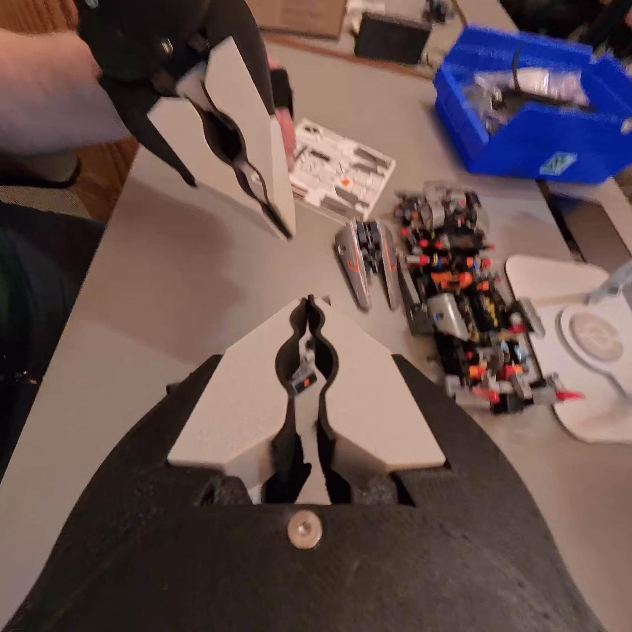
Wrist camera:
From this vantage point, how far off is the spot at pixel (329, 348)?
It's 9.9 cm away.
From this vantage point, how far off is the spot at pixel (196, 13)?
It's 15.1 cm away.
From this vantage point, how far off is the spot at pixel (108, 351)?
It's 23.7 cm away.
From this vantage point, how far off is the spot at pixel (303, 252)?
It's 33.0 cm away.
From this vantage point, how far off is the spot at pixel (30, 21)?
It's 43.0 cm away.
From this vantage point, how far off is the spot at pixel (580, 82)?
It's 55.8 cm away.
